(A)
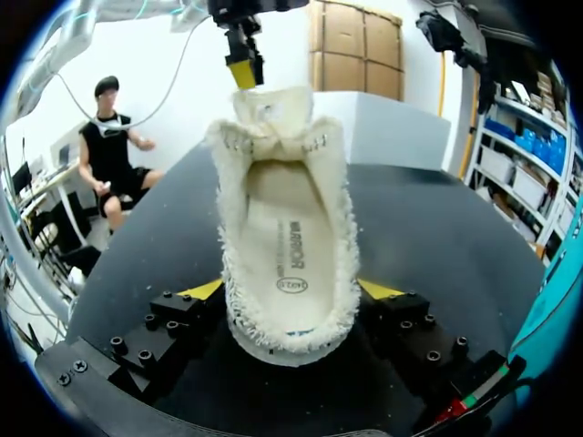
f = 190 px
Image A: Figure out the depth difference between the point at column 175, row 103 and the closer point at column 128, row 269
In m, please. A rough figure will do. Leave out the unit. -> 1.04
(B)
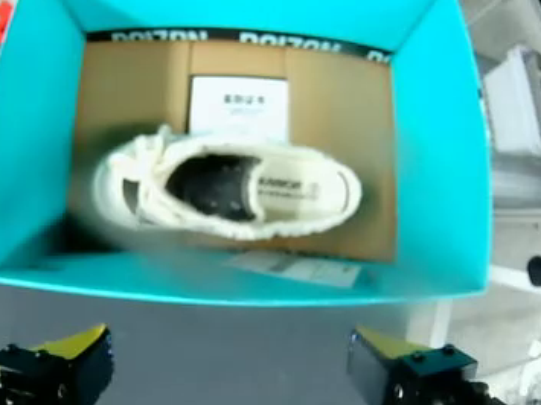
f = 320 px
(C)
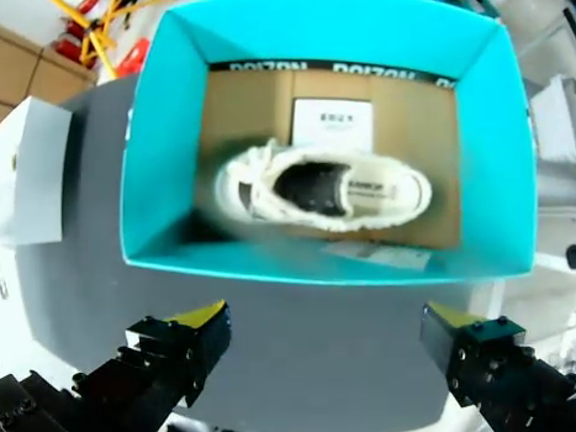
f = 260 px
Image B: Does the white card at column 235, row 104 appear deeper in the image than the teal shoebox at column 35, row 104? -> yes
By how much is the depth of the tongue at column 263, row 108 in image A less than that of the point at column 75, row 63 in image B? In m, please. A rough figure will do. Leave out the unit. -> 0.15
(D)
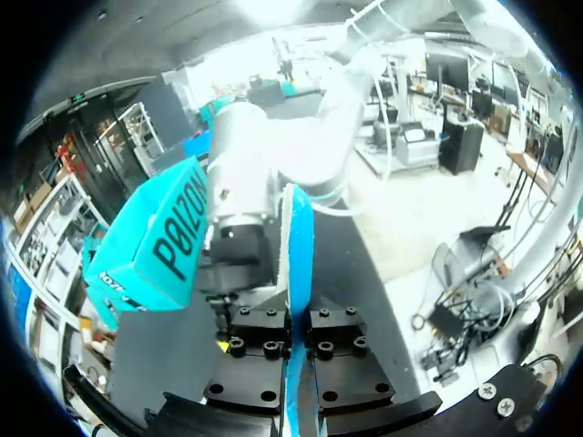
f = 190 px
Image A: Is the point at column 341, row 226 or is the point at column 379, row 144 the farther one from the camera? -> point at column 379, row 144
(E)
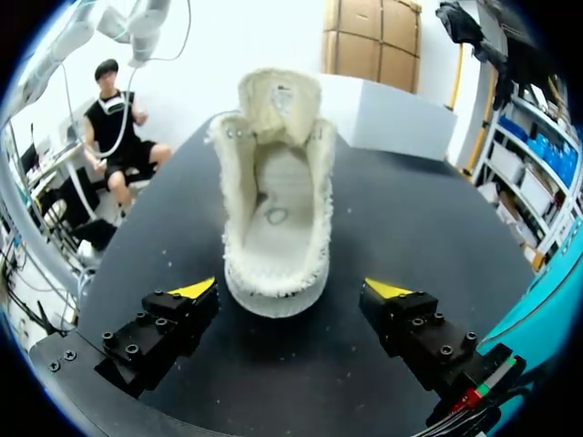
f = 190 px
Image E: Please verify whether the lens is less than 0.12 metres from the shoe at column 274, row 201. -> no
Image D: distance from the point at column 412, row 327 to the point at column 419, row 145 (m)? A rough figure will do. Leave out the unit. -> 1.57
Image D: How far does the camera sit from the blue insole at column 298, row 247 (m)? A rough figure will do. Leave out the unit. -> 0.09
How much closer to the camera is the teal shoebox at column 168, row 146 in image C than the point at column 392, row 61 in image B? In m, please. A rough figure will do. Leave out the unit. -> 0.08
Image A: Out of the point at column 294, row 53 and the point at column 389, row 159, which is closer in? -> point at column 389, row 159
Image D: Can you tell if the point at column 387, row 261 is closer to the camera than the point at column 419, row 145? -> yes
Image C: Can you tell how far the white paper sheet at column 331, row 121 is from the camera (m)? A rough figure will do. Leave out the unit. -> 0.34
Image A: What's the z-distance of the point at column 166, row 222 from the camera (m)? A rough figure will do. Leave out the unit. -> 0.19
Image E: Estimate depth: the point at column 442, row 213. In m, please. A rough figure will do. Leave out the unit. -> 0.22
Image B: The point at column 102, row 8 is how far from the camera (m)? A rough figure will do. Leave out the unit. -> 0.27
